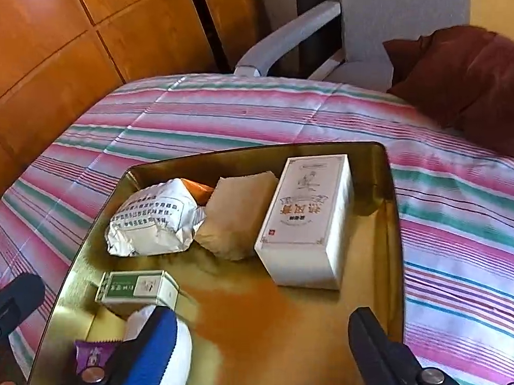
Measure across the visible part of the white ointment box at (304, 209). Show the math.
Actual span ≈ 10.4 cm
Edges: (296, 286), (311, 156)
Span in pixels = √((311 − 296)² + (286 − 156)²) = 131 px
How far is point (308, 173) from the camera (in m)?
0.242
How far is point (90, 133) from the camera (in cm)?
55.9
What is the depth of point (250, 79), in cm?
49.0
